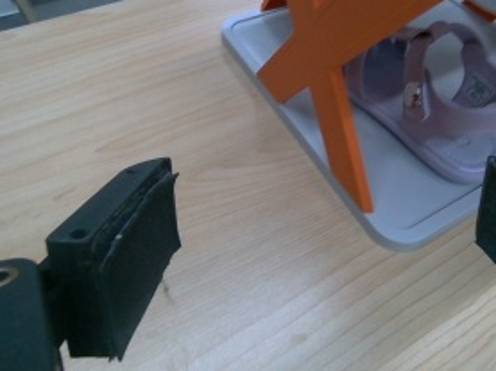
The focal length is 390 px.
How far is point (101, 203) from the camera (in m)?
0.074
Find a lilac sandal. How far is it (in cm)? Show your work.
Pixel: (444, 126)
Edges: (399, 139), (481, 43)
Span in the image = sqrt((481 - 399)^2 + (139 - 43)^2) = 126 px
Physical span ≈ 8.3 cm
Depth = focal length * physical span / span in the image = 390 * 8.3 / 126 = 25.7 cm
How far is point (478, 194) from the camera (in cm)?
25.2
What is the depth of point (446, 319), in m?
0.215
